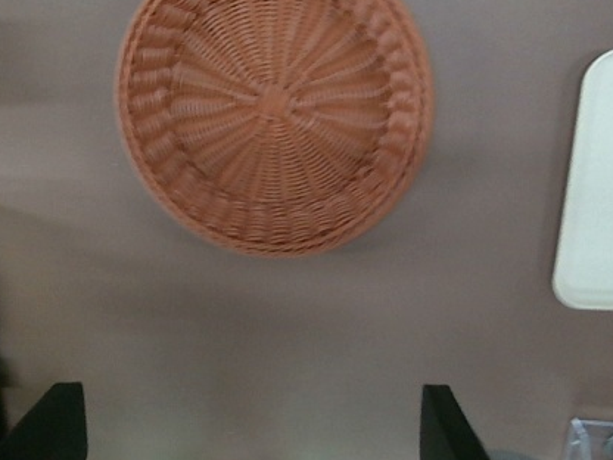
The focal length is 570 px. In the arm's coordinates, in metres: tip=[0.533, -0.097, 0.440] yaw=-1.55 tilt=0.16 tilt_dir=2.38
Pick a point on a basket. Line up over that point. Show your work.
Basket: pixel (274, 93)
Spot straight below the gripper: (333, 145)
Gap right in the image ≈ -0.058 m
Gap up in the image ≈ 0.050 m
Image right, in the arm's axes = (cos(yaw), sin(yaw)) = (cos(-1.55), sin(-1.55)) = (0.021, -1.000)
Image up, in the arm's axes = (-sin(yaw), cos(yaw)) = (1.000, 0.021)
Move = gap right * image right + gap up * image up = -0.058 * (0.021, -1.000) + 0.050 * (1.000, 0.021) = (0.049, 0.059) m
New position = tip + move = (0.533, -0.097) + (0.049, 0.059) = (0.582, -0.038) m
Distance to move = sqrt(0.049^2 + 0.059^2) = 0.077 m
Lined up to begin with (within 0.02 m)? 0.077 >= 0.02, so no
